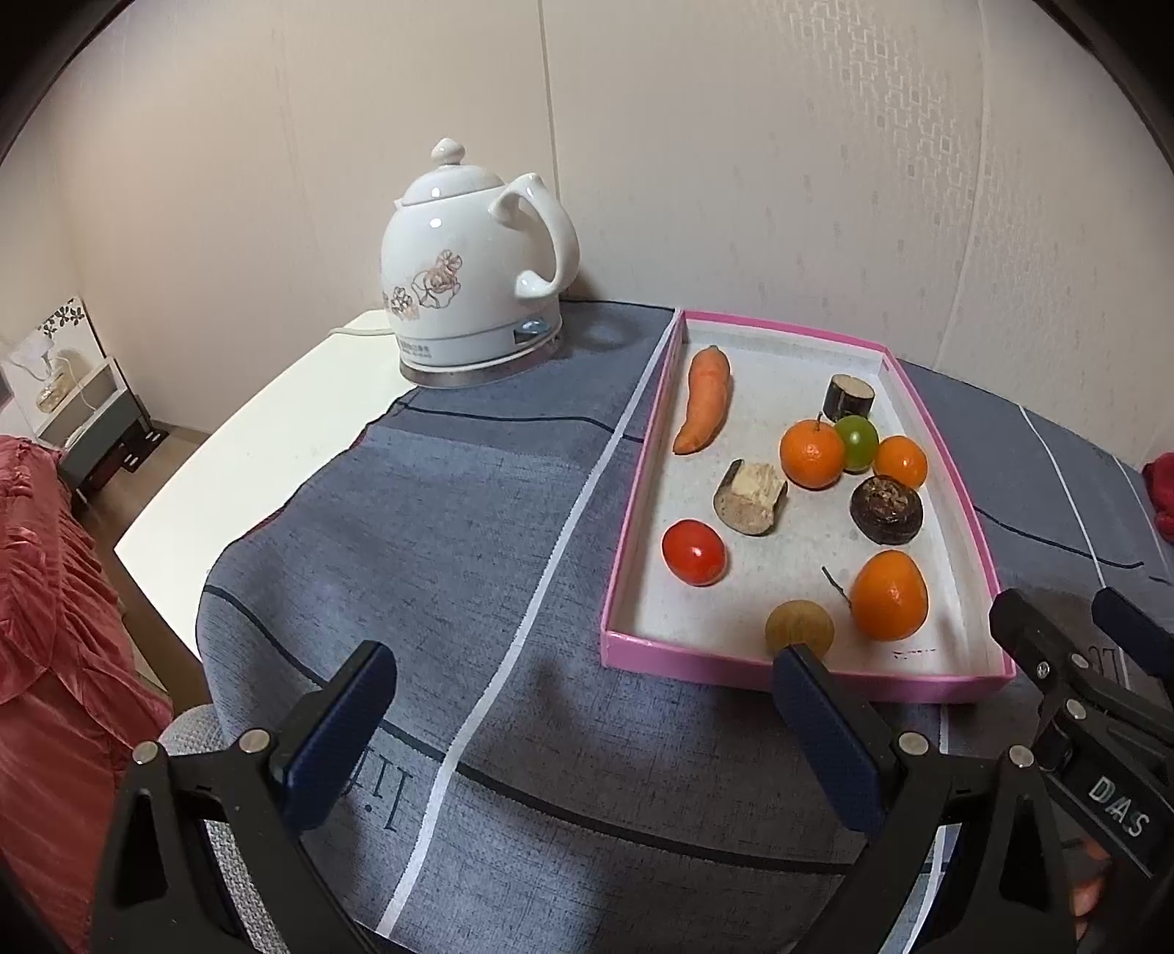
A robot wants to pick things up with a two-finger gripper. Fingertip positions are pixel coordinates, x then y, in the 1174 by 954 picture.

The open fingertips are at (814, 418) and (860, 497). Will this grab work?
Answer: No

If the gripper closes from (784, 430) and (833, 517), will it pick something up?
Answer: Yes

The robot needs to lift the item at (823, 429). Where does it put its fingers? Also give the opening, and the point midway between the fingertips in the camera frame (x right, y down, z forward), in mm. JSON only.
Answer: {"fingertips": [[779, 437], [831, 507]], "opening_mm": 61, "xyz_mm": [128, -24, 237]}

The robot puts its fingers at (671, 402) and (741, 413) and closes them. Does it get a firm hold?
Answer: Yes

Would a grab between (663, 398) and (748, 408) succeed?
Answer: Yes

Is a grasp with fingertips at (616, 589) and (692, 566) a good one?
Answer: No

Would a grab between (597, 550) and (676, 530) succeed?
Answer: No

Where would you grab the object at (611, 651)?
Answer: [[583, 586], [660, 566]]

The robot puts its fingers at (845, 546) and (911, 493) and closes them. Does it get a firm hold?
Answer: No

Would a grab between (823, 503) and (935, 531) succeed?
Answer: Yes

